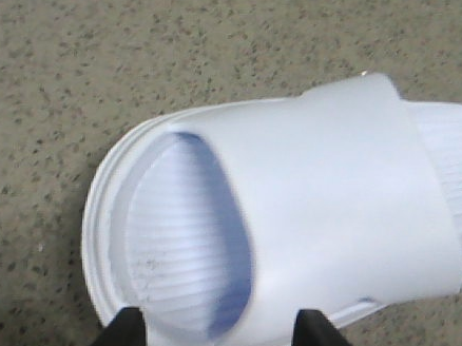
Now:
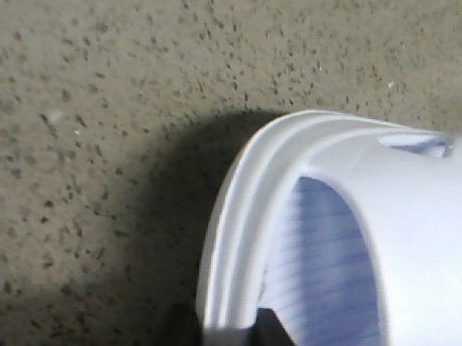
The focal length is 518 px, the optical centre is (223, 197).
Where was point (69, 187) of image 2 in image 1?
[54, 133]
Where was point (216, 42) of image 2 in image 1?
[179, 45]
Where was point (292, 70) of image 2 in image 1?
[252, 63]
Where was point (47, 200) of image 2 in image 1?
[38, 140]
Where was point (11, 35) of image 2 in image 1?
[19, 43]
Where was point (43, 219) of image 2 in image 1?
[34, 152]
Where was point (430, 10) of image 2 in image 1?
[410, 17]
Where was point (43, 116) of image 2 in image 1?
[38, 90]
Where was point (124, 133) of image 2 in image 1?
[99, 102]
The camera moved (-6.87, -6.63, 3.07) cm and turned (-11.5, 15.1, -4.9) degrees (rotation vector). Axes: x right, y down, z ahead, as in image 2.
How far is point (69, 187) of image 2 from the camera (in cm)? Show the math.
Same point in image 1: (54, 133)
Lens distortion: small
Without the rotation = (54, 133) rotated by (11.5, -15.1, 4.9) degrees = (-118, -18)
Parallax in y = -18 - 187 = -205 px
Pixels from centre = -18 - 197 = -215 px
Depth = (focal length × move down - pixels from centre × move ahead) / parallax = (518 × (-6.63) - (-215) × 3.07) / (-205) = (-3434.34 - (-660.05)) / (-205) = -2774.29 / (-205) = 13.5 cm
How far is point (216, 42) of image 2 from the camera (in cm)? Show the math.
Same point in image 1: (179, 45)
Lens distortion: small
Without the rotation = (179, 45) rotated by (11.5, -15.1, 4.9) degrees = (44, -101)
Parallax in x = 44 - 216 = -172 px
Pixels from centre = 44 - 223 = -179 px
Depth = (focal length × move right - pixels from centre × move ahead) / parallax = (518 × (-6.87) - (-179) × 3.07) / (-172) = (-3558.66 - (-549.53)) / (-172) = -3009.13 / (-172) = 17.5 cm
